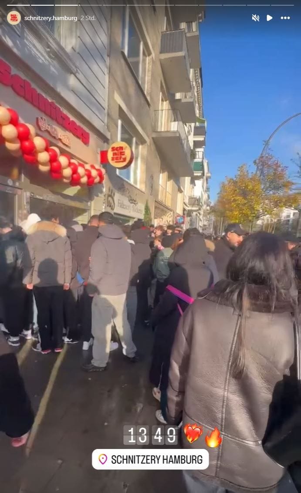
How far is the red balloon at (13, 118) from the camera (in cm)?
332.0
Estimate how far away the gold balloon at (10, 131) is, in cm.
326.2
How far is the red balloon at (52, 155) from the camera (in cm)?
426.6
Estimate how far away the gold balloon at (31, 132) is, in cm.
368.4
